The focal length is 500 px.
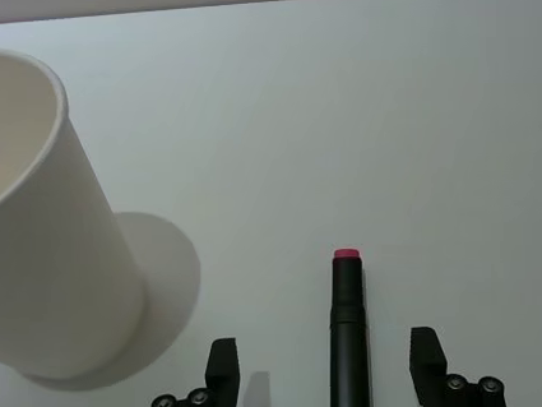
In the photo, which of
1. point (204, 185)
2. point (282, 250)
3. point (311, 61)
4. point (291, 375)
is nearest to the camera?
point (291, 375)

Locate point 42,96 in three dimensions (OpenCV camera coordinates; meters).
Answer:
(-0.079, -0.037, 0.180)

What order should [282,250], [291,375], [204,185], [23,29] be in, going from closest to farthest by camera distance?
[291,375] → [282,250] → [204,185] → [23,29]

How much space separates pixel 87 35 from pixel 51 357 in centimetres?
28.0

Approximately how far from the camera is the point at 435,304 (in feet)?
0.758

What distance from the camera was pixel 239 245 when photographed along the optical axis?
10.34 inches

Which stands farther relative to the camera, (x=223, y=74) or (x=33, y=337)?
(x=223, y=74)

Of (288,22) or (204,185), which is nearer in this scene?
(204,185)

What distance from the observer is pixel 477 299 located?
230mm

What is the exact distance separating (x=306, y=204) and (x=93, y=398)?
137 millimetres

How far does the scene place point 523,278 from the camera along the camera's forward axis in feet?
0.760

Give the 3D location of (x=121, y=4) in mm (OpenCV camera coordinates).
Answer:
(-117, -158, 406)

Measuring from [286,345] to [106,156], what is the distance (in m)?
0.167

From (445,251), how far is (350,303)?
0.062 metres

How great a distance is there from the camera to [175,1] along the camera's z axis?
0.401 metres

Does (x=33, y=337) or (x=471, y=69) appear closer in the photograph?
(x=33, y=337)

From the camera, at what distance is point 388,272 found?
243 mm

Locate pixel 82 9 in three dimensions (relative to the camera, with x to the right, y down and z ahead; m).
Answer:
(-0.150, -0.155, 0.412)

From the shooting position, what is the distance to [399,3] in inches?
14.51

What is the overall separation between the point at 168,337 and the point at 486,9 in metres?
0.308

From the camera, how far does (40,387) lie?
23.2 cm

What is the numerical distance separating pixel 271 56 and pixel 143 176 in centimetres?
12.6

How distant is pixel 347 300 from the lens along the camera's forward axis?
0.220 metres
